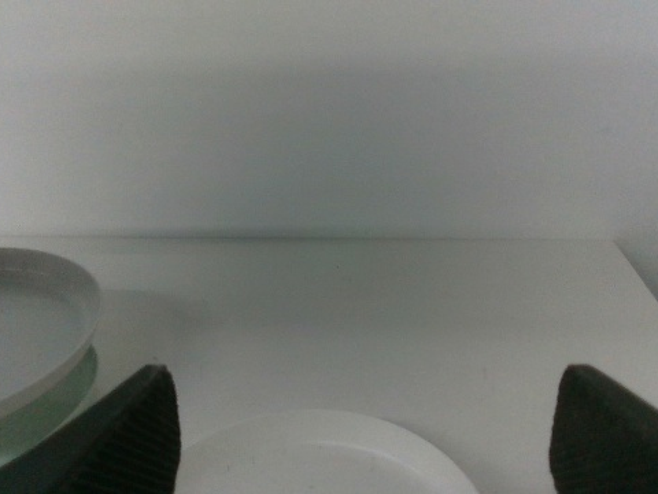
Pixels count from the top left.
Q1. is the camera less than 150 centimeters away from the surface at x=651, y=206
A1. yes

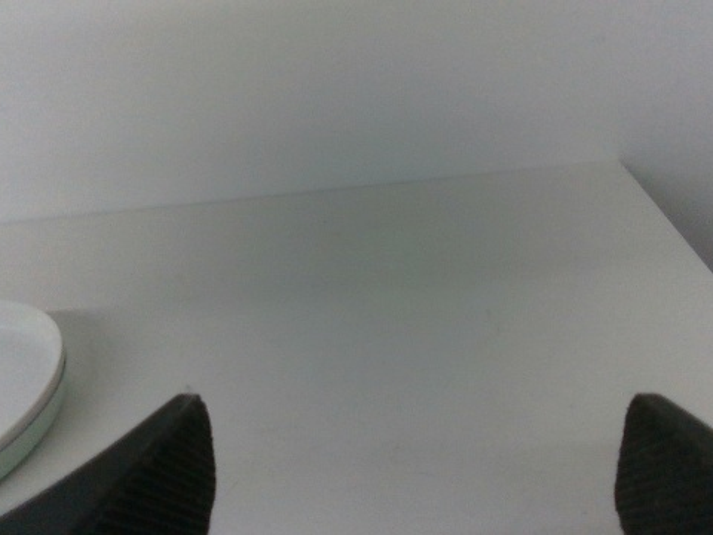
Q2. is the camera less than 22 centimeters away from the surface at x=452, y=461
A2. no

